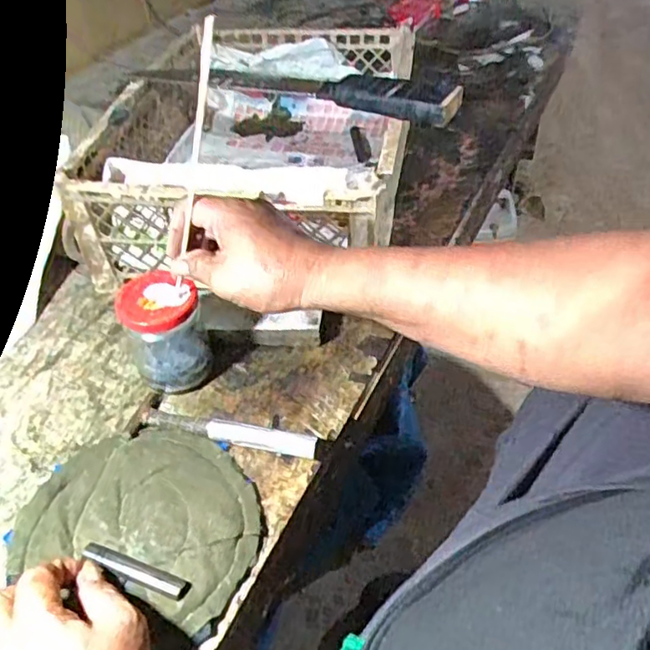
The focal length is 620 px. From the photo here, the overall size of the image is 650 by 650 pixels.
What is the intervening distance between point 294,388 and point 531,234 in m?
1.188

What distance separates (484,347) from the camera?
0.390 m

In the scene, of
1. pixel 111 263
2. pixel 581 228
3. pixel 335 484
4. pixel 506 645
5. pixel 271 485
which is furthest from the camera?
pixel 581 228

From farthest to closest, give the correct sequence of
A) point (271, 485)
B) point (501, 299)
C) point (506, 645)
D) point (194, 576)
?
point (271, 485)
point (194, 576)
point (501, 299)
point (506, 645)

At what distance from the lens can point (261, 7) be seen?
1.195 metres

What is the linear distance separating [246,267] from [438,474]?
2.368 ft

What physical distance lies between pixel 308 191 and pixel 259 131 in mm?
371

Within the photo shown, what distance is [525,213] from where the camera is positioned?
1556mm

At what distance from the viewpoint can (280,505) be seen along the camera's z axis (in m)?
0.467

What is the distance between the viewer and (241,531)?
17.40 inches

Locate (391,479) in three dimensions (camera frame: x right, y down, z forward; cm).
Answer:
(10.9, 25.5, 101.7)

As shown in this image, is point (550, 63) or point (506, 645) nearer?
point (506, 645)

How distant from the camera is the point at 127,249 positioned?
2.042 ft

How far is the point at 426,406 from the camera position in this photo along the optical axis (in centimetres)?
116.2

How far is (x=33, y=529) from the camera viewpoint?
0.445 m

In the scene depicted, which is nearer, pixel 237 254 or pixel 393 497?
pixel 237 254

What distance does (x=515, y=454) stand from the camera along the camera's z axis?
0.536 metres

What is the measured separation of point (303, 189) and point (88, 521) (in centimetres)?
32.4

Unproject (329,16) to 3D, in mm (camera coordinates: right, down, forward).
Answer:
(9, -603, 1207)

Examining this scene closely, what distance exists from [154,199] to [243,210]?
0.169 meters

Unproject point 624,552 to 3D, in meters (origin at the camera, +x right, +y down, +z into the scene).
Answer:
(0.127, 0.096, 0.262)

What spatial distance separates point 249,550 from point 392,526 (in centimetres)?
61.9
